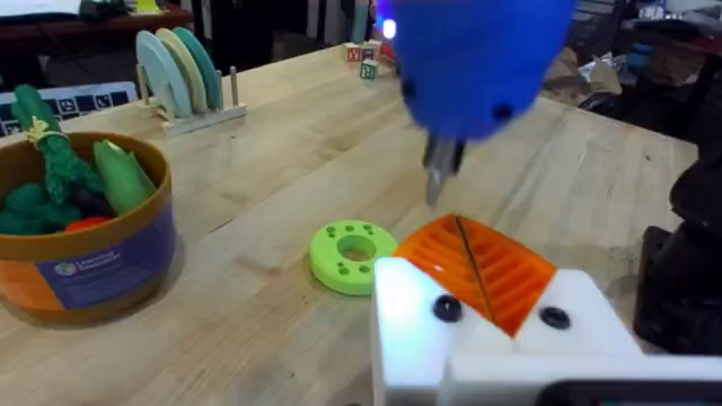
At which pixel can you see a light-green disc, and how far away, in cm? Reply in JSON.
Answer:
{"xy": [353, 255], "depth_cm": 40.5}

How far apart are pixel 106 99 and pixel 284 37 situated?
124.9 centimetres

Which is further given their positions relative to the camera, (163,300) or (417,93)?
(163,300)

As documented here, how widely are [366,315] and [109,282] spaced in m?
0.20

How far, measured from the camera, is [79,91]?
4.369 feet

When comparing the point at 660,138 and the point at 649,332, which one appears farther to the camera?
the point at 660,138

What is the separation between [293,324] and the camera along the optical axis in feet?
1.10

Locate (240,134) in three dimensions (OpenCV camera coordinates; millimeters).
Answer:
(-165, -102, 580)

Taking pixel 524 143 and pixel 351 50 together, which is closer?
pixel 524 143

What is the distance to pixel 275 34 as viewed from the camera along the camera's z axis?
242.2 cm

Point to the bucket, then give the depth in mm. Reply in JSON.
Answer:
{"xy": [86, 265], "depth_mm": 271}

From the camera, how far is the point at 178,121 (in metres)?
0.56

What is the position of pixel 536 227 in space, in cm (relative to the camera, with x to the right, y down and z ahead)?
(21.4, 2.4, 49.2)

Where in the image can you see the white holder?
[412, 334]

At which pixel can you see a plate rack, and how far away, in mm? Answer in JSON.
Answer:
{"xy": [185, 73], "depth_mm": 527}

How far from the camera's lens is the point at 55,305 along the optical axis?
0.29 metres

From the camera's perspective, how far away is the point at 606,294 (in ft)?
1.36

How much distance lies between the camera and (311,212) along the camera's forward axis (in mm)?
458

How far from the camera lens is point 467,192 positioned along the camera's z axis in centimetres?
53.6

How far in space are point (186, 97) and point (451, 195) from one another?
36.6cm

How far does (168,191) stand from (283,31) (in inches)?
94.84
